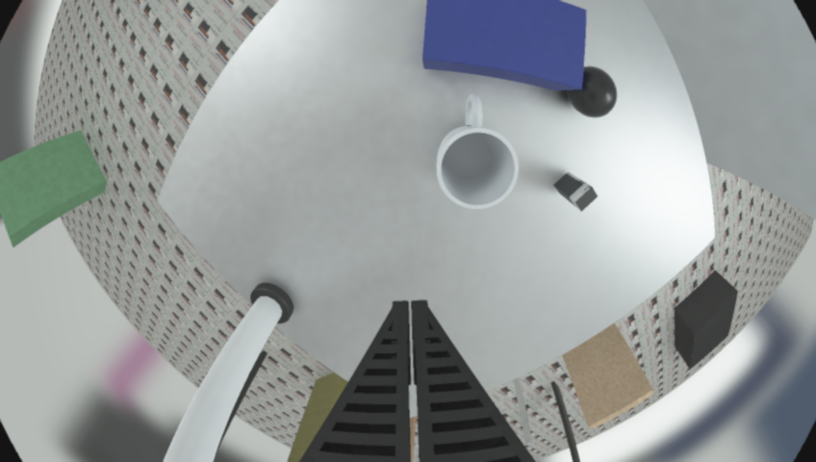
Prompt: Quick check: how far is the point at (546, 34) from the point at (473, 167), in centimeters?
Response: About 19.1cm

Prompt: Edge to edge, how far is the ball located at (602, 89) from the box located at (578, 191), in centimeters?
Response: About 8.1cm

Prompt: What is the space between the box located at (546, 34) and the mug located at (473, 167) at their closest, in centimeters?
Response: About 2.9cm

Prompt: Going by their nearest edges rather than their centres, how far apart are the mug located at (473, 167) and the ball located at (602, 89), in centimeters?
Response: About 11.3cm

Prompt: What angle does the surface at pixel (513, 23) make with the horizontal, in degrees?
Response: About 0 degrees

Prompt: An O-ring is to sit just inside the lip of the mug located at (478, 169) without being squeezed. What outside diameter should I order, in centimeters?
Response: About 7.3cm

